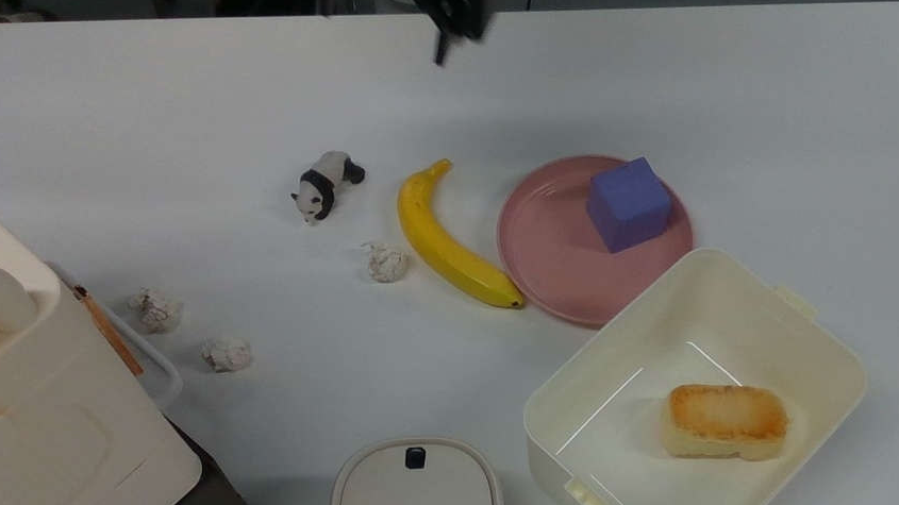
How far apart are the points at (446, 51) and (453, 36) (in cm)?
2.7
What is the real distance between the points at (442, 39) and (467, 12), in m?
0.04
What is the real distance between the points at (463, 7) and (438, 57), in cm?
4.3
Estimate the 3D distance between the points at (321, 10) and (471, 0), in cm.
13.4
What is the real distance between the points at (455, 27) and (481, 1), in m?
0.04
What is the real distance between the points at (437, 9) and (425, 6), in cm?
0.9
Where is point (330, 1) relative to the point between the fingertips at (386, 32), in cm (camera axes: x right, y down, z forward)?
-3.9, -1.7, -1.7
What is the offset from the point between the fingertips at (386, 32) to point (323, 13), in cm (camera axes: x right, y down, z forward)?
-4.5, -1.1, -0.9
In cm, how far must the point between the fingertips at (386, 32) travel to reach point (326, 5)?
4.7
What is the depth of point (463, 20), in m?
0.66
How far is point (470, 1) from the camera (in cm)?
62.7
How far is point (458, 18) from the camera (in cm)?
66.0
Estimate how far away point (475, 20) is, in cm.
64.2
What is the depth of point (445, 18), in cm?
65.2
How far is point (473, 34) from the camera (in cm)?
65.5
